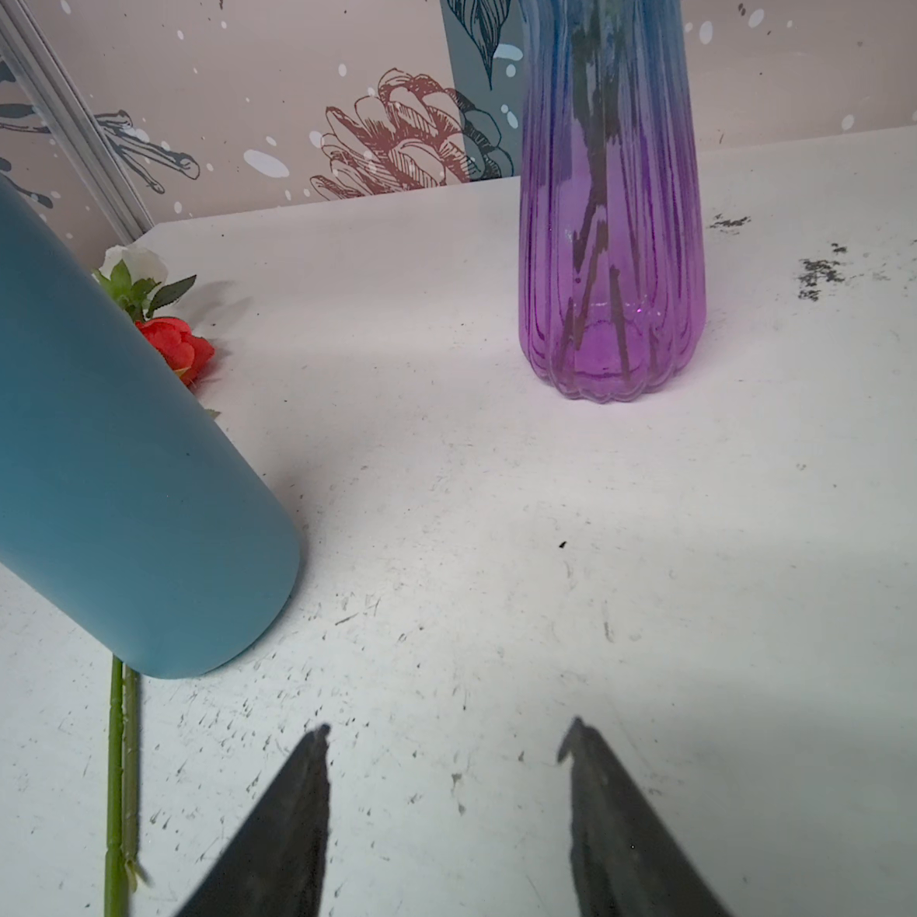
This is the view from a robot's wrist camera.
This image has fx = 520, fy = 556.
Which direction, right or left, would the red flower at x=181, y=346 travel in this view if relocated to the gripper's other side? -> right
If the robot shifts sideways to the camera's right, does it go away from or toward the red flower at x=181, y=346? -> away from
